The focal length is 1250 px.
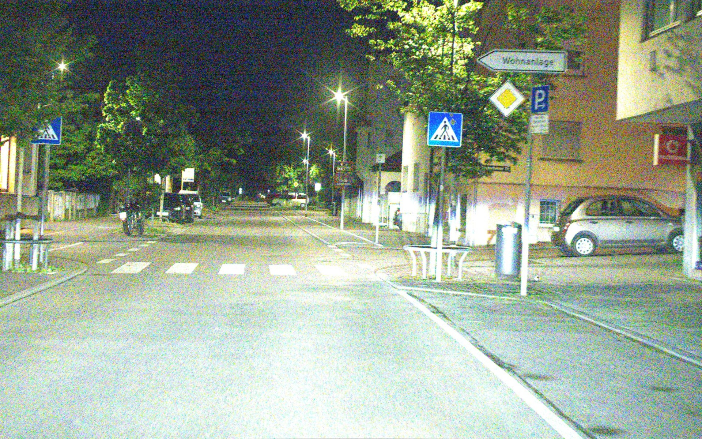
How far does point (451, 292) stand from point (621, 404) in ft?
34.1

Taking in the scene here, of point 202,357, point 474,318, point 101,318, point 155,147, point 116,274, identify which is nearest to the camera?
point 202,357

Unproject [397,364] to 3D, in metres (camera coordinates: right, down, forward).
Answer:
(0.45, 1.36, 11.45)

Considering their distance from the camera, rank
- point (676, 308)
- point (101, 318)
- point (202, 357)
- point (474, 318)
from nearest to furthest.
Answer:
1. point (202, 357)
2. point (101, 318)
3. point (474, 318)
4. point (676, 308)

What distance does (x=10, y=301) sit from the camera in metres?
16.5

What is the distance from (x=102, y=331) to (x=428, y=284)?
8.79m

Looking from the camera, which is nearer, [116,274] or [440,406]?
[440,406]

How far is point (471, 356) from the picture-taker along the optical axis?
12294 millimetres

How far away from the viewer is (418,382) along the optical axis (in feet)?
34.0

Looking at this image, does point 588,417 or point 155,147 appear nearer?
point 588,417

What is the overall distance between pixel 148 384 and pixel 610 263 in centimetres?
1964

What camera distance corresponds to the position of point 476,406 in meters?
9.17

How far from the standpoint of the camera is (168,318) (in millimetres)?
15180

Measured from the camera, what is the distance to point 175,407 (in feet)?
29.3

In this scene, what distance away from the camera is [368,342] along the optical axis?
13194mm

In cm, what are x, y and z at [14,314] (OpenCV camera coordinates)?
(-411, 121, 1540)

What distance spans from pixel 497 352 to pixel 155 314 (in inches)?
202

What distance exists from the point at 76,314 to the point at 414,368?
5921mm

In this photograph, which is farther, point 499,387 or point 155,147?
point 155,147

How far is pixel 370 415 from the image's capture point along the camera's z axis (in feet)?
28.7

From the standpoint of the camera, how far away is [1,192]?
38903 mm

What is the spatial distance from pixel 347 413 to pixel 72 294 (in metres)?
10.3

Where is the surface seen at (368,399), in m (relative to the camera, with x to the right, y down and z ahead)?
(0.15, 1.38, 9.47)
